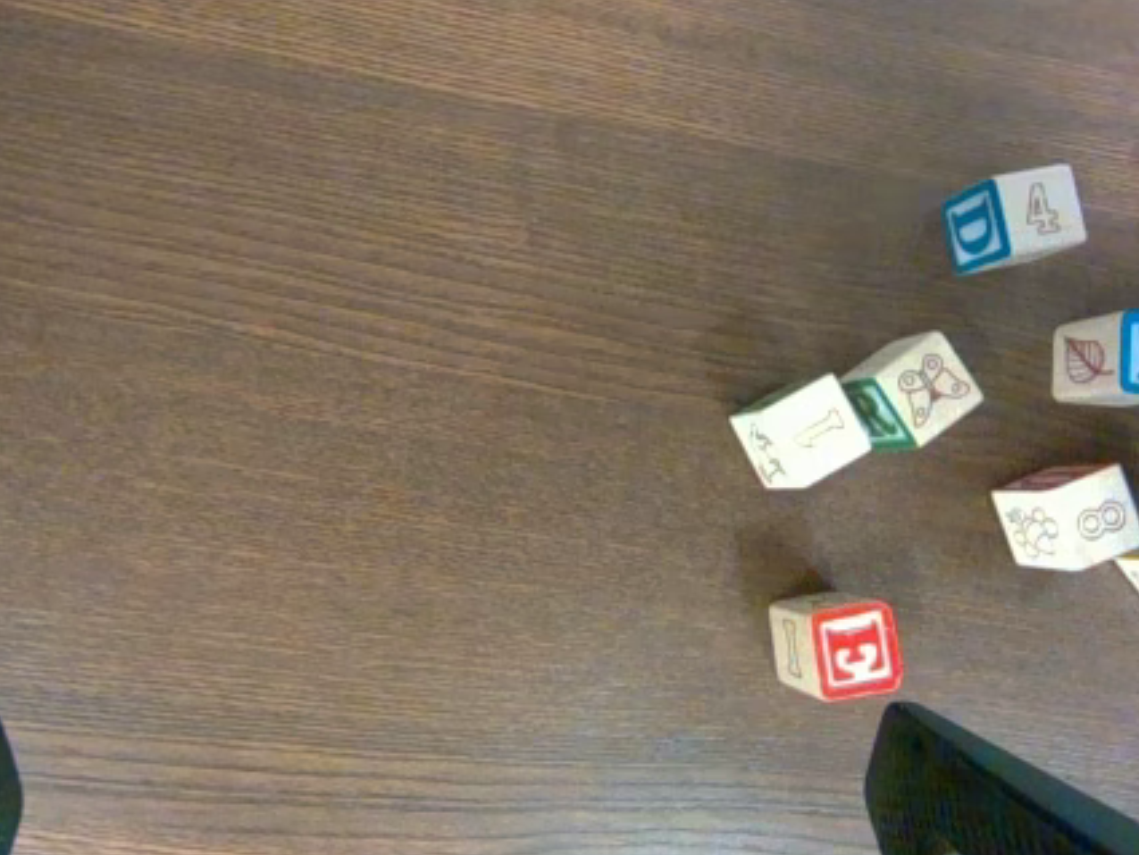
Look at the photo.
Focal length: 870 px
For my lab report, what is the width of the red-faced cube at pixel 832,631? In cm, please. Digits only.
4.1
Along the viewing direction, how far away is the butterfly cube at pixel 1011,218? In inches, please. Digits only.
12.2
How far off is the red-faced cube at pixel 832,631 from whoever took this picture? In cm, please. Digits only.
29.5
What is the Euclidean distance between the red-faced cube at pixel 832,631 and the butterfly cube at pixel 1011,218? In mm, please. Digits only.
162
